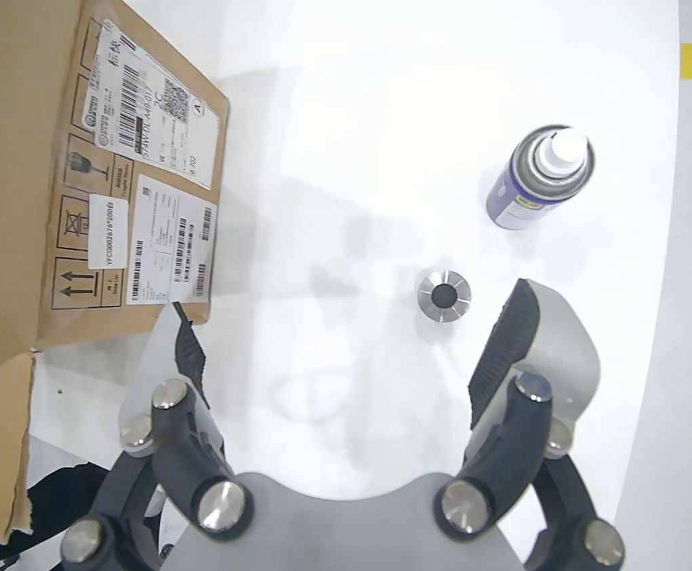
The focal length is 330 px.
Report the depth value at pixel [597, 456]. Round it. 25 cm.
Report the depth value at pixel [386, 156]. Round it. 29 cm.
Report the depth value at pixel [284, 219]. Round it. 32 cm.
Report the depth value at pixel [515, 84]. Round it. 26 cm.
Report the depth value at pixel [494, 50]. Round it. 27 cm.
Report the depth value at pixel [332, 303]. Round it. 31 cm.
